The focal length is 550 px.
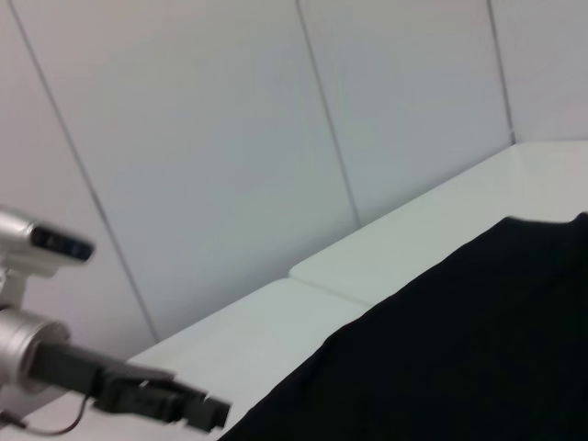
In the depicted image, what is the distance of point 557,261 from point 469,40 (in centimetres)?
53.8

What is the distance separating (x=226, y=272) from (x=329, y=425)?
0.419 meters

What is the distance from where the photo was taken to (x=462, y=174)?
105.2 cm

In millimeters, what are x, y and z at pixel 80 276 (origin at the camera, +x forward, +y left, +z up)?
(773, 301, -73)

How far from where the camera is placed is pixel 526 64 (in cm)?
101.4

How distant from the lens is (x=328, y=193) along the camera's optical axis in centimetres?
93.9

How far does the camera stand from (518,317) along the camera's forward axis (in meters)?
0.555

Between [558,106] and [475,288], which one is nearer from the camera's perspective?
[475,288]

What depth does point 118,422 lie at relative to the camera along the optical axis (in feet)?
2.026

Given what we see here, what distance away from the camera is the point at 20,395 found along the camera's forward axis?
2.457 feet

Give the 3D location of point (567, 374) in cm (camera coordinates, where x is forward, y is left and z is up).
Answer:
(46.1, -22.0, -12.4)

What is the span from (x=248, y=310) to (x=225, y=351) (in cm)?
10.3

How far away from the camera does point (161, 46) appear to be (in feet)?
2.502

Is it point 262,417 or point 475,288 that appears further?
point 475,288

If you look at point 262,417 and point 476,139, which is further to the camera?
point 476,139

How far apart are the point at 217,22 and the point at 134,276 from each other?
0.381 m

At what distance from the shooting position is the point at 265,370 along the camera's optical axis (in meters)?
0.620
